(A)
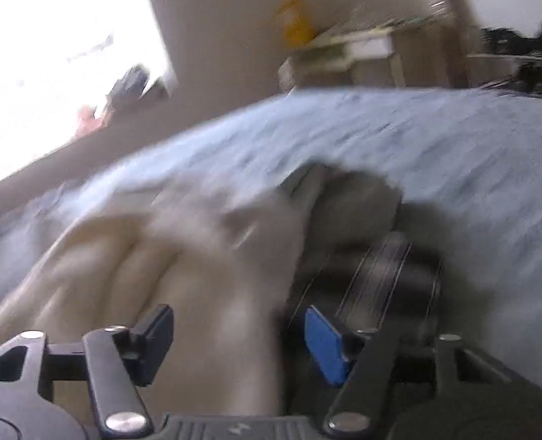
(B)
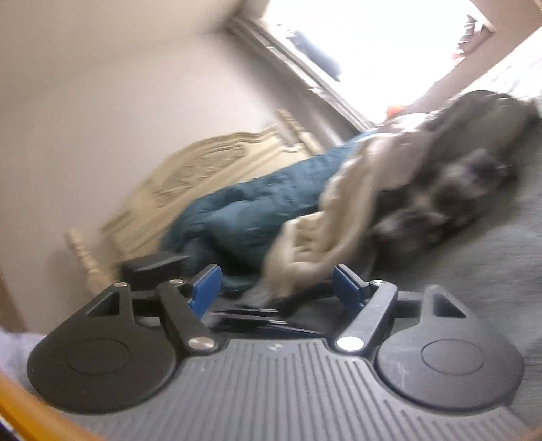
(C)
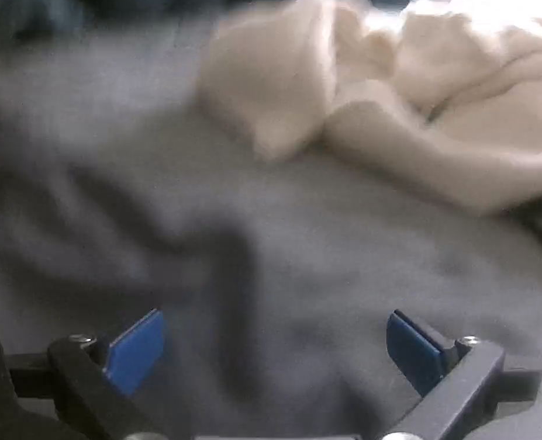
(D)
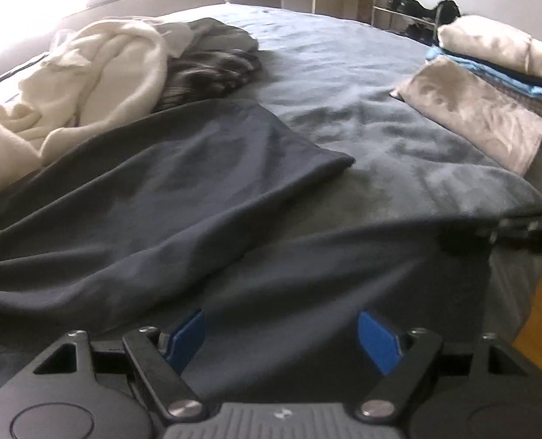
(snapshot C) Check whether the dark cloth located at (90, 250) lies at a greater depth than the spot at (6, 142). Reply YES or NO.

NO

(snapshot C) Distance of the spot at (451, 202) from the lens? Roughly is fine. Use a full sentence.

The estimated depth of the spot at (451, 202) from the camera is 1 foot.

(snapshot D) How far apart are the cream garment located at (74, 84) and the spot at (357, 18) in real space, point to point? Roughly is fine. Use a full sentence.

From the cream garment located at (74, 84) to the spot at (357, 18) it is 6 feet.

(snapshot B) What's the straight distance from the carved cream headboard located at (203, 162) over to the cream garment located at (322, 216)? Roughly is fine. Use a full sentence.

The segment joining the carved cream headboard located at (203, 162) and the cream garment located at (322, 216) has a length of 4 feet.

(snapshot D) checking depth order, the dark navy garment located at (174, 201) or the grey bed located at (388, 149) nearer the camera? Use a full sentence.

Of the dark navy garment located at (174, 201) and the grey bed located at (388, 149), the shallower in depth is the dark navy garment.

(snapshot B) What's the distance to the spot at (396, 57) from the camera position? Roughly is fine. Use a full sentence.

From where the picture was taken, the spot at (396, 57) is about 6 feet away.

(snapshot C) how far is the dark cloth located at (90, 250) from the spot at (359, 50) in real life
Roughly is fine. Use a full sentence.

The segment joining the spot at (359, 50) and the dark cloth located at (90, 250) has a length of 1 foot.

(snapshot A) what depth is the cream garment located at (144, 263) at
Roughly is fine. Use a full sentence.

The distance between the lens and the cream garment located at (144, 263) is 1 foot.

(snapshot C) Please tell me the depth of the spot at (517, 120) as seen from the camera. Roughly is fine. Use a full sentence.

Along the camera's viewing axis, the spot at (517, 120) is 1 foot out.

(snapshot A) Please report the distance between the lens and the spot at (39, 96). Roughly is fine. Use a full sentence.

The distance between the camera and the spot at (39, 96) comes out to 6 feet.

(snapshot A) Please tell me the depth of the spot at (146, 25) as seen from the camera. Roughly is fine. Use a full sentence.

Relative to the camera, the spot at (146, 25) sits at a depth of 6 feet.

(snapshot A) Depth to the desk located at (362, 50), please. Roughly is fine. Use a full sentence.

The desk located at (362, 50) is at a depth of 6 feet.

